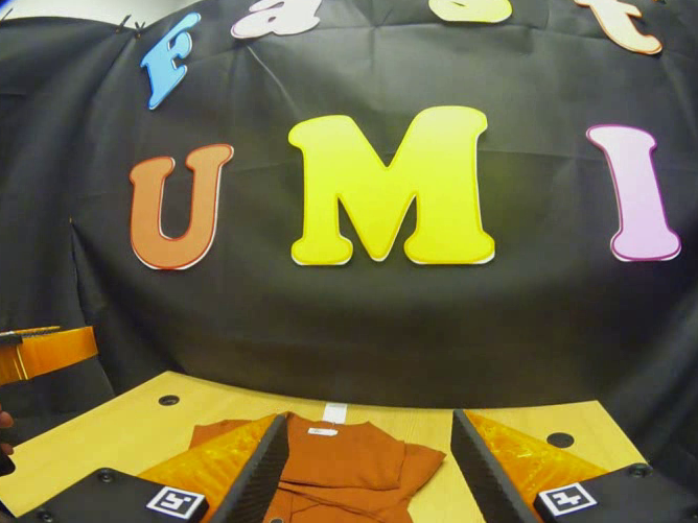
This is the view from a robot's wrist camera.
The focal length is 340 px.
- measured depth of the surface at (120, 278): 27.6 inches
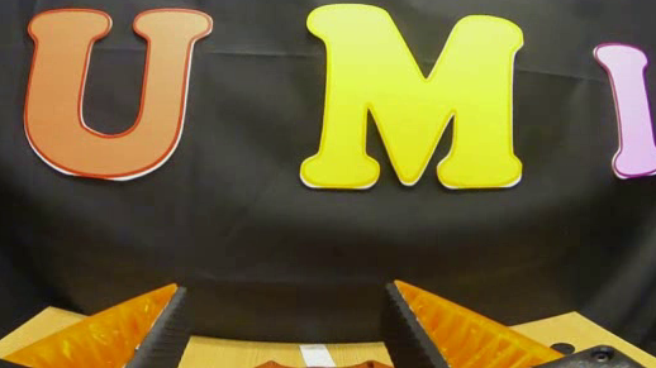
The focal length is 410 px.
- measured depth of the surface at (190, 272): 24.2 inches
